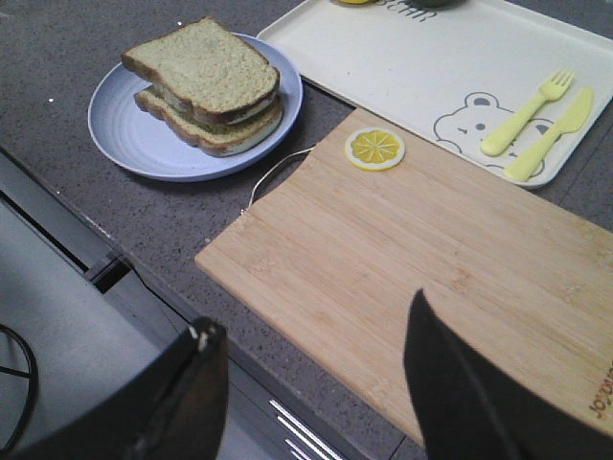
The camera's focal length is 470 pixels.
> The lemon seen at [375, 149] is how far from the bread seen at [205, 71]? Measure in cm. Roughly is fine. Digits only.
19
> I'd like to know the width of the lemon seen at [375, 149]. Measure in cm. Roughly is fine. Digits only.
6
